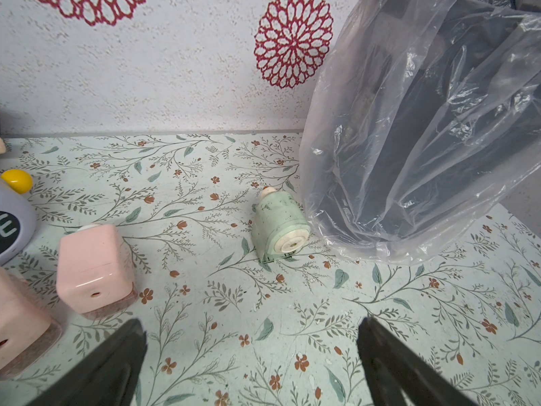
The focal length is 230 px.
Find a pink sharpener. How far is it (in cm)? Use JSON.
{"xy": [95, 275], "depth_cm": 21.1}
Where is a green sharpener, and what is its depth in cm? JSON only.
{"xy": [280, 226], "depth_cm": 26.7}
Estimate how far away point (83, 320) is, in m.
0.25
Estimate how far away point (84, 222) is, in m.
0.33
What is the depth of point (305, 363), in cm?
25.5
